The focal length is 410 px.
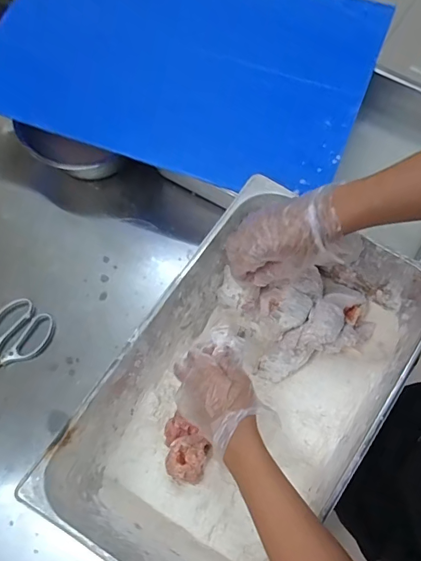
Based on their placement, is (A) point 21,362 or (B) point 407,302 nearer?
(B) point 407,302

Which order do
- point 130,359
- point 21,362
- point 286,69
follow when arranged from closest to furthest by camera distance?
1. point 130,359
2. point 21,362
3. point 286,69

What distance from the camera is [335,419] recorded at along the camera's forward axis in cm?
56.4

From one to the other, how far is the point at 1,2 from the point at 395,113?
187.1 cm

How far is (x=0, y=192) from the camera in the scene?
0.844m

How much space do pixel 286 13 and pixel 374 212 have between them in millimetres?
472

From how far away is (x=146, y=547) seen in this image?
0.472m

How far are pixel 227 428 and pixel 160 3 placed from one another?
73.0cm

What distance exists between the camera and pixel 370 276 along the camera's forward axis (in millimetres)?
603

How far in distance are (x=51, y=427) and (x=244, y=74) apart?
0.648 m

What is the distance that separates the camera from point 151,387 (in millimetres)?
610

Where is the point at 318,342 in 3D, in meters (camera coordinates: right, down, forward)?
(0.165, 0.103, 0.597)

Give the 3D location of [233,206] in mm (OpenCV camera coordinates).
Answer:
(37, -82, 614)

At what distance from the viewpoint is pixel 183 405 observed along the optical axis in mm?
487

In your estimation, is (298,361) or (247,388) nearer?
(247,388)

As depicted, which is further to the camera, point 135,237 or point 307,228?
point 135,237

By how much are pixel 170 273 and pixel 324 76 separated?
400 mm

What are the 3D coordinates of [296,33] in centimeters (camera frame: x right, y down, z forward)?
(15.0, -36.5, 79.4)

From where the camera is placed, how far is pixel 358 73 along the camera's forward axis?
745 millimetres

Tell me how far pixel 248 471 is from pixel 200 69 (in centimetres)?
67.9

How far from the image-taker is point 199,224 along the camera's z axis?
78.4 centimetres

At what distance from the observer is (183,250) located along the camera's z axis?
30.11 inches

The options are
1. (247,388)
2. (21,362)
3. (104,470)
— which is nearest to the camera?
(247,388)
